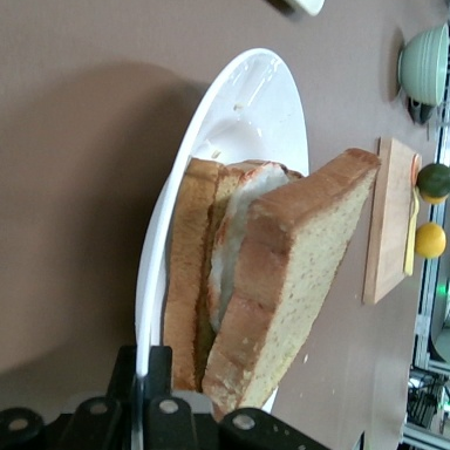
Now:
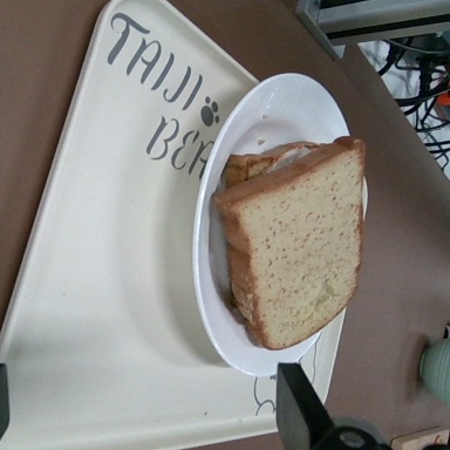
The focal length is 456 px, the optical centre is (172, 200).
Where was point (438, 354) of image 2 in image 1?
[417, 47]
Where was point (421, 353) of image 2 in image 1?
[397, 56]
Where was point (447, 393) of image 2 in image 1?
[430, 86]
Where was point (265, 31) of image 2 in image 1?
out of view
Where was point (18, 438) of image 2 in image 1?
out of view
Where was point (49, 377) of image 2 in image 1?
out of view
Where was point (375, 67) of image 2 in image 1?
out of view
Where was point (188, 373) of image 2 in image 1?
out of view
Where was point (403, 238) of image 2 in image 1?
out of view
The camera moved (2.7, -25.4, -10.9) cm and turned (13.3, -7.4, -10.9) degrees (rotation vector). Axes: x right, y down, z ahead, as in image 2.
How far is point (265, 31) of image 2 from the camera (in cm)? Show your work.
Same point in image 1: out of view, so can't triangulate
Depth: about 35.4 cm
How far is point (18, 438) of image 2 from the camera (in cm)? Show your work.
Same point in image 1: out of view, so can't triangulate
Depth: about 22.7 cm
